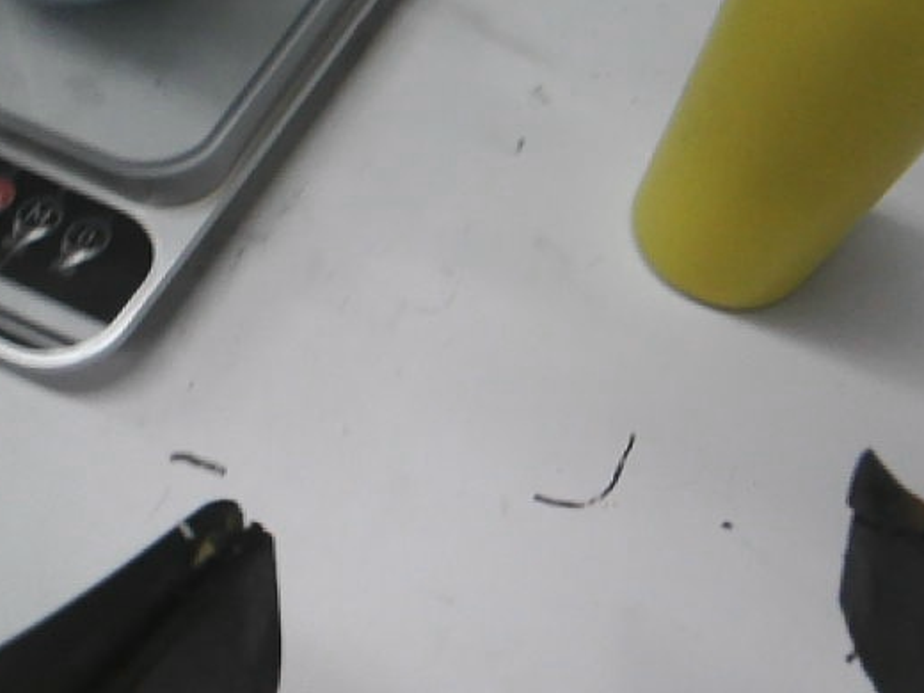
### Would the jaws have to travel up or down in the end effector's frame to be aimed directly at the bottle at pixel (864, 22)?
up

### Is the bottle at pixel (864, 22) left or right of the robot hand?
right

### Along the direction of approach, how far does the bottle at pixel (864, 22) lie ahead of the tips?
3.1 inches

